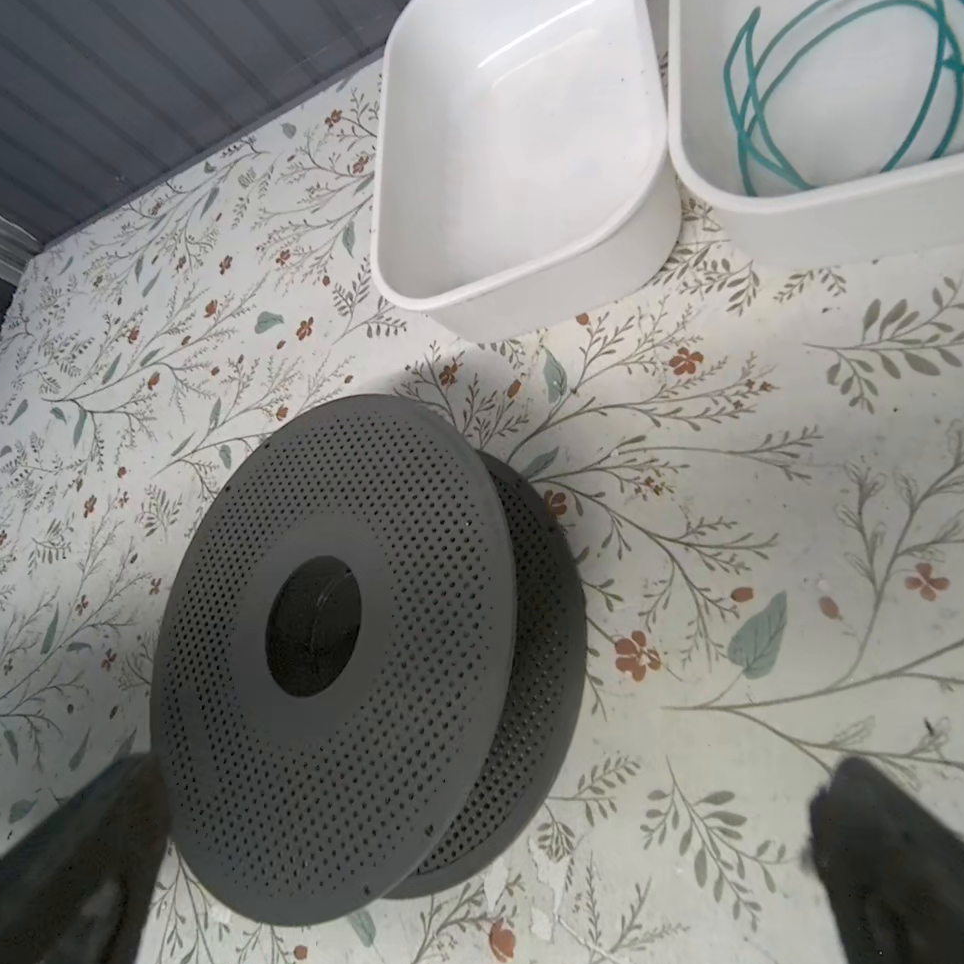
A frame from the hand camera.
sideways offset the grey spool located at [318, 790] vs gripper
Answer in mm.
63mm to the left
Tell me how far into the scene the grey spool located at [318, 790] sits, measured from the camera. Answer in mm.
251mm
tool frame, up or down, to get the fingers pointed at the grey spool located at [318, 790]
down
